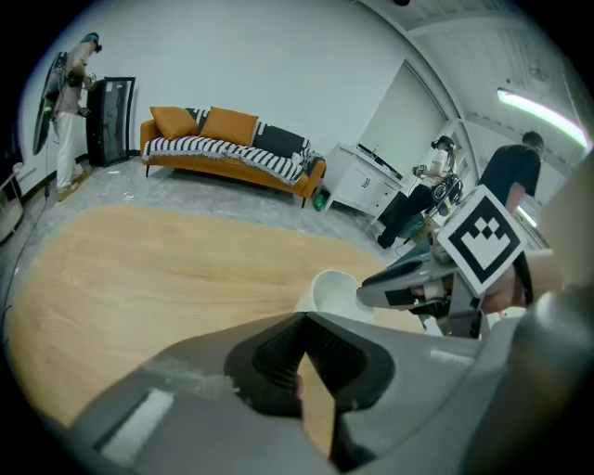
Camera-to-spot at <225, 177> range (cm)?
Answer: The depth is 133.1cm.
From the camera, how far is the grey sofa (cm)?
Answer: I don't see any grey sofa in this image.
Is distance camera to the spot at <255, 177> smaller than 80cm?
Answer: nope
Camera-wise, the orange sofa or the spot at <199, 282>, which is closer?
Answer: That would be the spot at <199, 282>.
